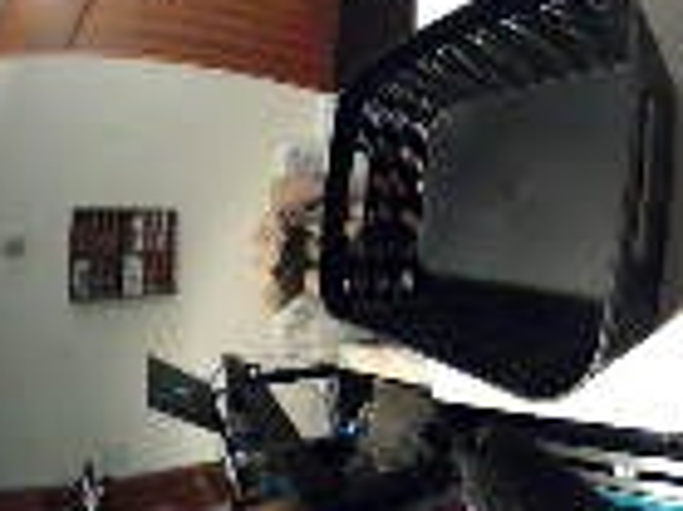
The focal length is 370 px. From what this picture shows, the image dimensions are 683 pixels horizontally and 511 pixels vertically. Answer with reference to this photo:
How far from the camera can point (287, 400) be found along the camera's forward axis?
2.61 metres

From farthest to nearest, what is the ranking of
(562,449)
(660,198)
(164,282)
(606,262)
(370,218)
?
(164,282)
(370,218)
(562,449)
(606,262)
(660,198)

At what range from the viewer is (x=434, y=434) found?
1.02 m

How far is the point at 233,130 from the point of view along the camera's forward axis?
2.70 metres

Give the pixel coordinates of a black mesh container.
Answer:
(498, 174)

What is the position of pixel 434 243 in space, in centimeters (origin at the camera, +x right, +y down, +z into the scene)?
(12.1, -1.8, 48.6)

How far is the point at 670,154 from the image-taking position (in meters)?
0.20

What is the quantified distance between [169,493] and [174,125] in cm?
231.9

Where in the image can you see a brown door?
[179, 2]

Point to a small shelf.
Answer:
[125,248]

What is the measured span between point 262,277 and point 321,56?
101.63 inches

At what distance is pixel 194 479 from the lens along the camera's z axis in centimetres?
217.8

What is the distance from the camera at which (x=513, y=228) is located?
0.37 meters

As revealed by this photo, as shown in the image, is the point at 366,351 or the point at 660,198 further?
the point at 366,351

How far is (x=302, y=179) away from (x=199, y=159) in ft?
5.61

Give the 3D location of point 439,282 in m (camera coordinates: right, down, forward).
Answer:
(0.124, 0.034, 0.471)

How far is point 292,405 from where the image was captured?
2.61 m

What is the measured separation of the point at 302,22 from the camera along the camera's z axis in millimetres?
2966

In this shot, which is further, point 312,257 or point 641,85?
point 312,257

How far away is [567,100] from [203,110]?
2.74 metres
